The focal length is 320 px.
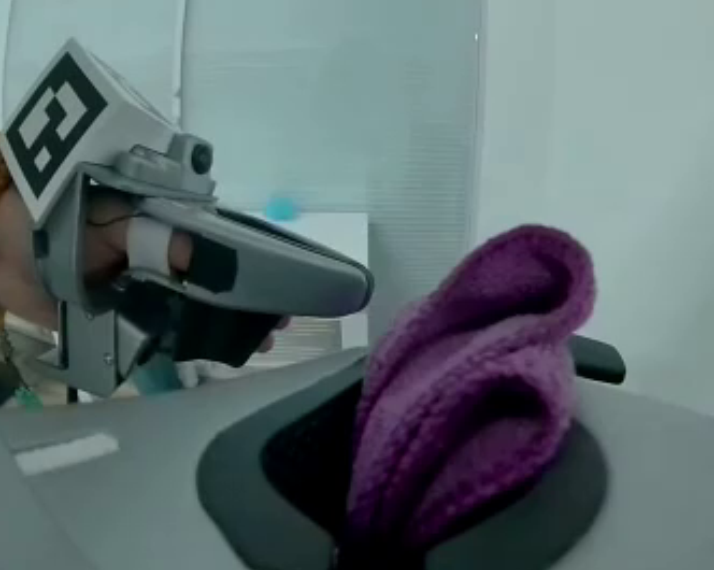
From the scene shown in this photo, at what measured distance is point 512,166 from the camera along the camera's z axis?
106.1 cm

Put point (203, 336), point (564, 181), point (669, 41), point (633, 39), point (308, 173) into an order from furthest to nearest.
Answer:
point (308, 173) → point (564, 181) → point (633, 39) → point (669, 41) → point (203, 336)

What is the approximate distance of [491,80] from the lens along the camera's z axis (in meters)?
0.945

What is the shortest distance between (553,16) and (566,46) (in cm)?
17.5

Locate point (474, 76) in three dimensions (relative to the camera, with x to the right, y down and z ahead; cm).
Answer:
(42.0, -75.8, 96.9)

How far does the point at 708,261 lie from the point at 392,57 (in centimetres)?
115.4

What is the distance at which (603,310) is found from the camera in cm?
82.8

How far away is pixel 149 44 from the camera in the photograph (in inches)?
40.50

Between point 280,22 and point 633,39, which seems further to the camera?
point 280,22

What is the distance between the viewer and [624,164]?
65.6cm

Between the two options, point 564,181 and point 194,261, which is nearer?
point 194,261

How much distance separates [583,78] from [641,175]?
0.423m

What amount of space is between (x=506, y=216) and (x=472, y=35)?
28.31 inches

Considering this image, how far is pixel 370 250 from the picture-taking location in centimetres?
129.1

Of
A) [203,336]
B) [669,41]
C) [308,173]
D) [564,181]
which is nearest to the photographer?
[203,336]

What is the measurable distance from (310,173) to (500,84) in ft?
2.619

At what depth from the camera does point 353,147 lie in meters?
1.135

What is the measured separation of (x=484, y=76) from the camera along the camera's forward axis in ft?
3.092

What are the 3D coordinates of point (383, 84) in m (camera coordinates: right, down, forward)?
(0.079, -0.720, 1.027)

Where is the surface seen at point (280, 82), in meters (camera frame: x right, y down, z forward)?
(-0.315, -0.732, 1.061)

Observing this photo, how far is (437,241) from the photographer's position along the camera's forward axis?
49.14 inches

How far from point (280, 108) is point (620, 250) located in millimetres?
1248

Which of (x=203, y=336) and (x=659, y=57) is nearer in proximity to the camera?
(x=203, y=336)
